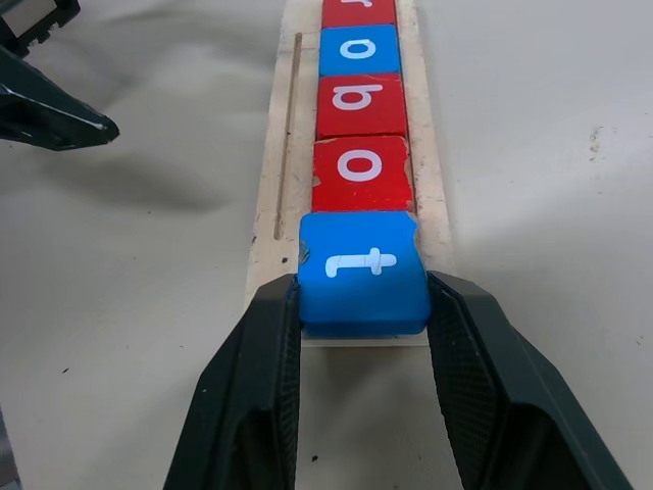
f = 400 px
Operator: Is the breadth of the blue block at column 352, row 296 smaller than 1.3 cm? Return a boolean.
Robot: False
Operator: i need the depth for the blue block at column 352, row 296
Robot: The depth is 9.1 cm.
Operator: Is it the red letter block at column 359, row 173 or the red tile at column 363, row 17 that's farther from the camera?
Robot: Farther: the red tile
